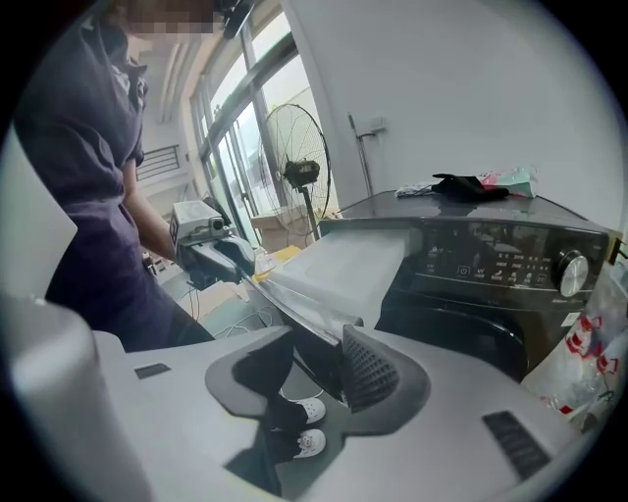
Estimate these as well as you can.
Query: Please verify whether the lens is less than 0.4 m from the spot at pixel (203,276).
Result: Yes
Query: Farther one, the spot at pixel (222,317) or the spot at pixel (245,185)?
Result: The spot at pixel (245,185), it's more distant.
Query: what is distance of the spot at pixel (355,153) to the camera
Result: 0.86 m or so.
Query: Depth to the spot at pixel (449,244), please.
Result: Close to 0.18 m.
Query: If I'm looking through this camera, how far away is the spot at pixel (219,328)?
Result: I'd say 1.31 m.
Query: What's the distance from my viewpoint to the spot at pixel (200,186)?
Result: The depth is 3.01 m.
